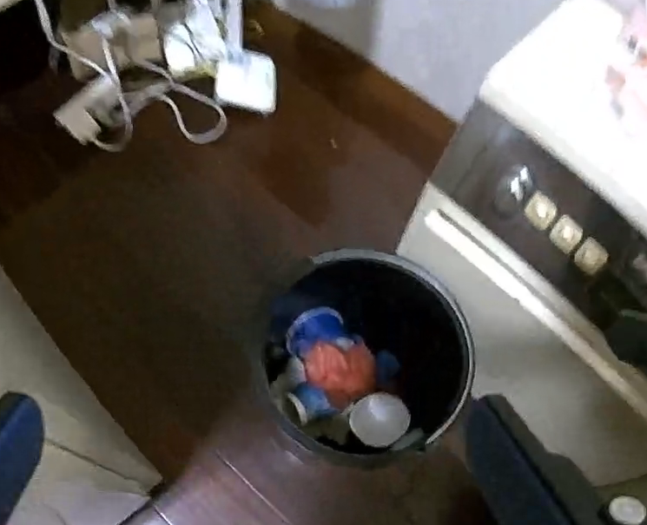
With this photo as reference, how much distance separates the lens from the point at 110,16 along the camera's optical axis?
3.019ft

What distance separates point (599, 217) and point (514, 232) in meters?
0.096

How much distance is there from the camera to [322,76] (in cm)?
105.2

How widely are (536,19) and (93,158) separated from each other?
2.630ft

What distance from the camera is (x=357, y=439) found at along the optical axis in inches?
26.36

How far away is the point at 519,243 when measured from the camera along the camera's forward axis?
524mm

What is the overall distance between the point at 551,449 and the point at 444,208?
409 millimetres

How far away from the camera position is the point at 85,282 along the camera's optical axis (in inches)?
31.45

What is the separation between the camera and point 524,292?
543 mm

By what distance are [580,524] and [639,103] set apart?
439 mm

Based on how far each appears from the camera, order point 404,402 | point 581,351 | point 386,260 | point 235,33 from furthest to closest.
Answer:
point 235,33 → point 404,402 → point 386,260 → point 581,351

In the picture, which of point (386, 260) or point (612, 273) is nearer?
point (612, 273)

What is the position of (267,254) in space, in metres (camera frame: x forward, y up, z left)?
(0.867, 0.013, 0.091)

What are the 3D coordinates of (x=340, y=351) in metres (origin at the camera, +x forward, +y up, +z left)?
(0.654, -0.109, -0.021)

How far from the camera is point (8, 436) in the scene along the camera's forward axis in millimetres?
85

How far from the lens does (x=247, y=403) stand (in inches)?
29.45

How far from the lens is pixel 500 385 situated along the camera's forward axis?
27.06 inches

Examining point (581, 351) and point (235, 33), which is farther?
point (235, 33)

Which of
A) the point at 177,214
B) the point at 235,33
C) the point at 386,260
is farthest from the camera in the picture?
the point at 235,33

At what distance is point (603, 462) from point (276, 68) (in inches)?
37.35

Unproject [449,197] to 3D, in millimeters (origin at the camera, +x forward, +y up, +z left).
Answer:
(555, 68, -135)

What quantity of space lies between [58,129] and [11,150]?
0.343ft

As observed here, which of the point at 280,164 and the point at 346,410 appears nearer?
the point at 346,410
